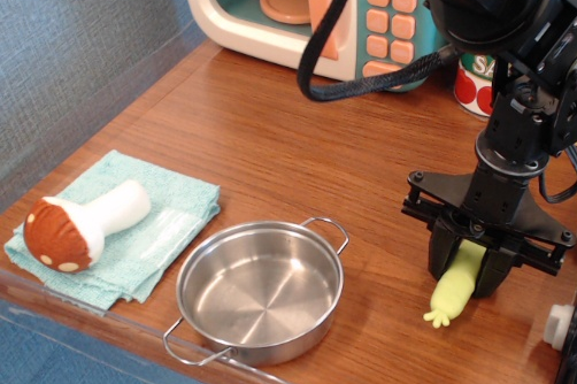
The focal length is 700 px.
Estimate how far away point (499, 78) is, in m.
0.35
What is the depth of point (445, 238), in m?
0.42
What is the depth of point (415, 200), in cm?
42.7
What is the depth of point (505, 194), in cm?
38.2
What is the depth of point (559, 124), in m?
0.34
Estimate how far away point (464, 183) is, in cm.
41.7
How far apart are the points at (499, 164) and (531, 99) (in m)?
0.04
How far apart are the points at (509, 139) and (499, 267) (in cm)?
9.0
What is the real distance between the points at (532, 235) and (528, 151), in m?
0.06
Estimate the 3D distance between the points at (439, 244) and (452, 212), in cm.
2.3
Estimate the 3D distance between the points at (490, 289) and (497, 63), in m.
0.15
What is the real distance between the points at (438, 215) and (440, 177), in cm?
2.3
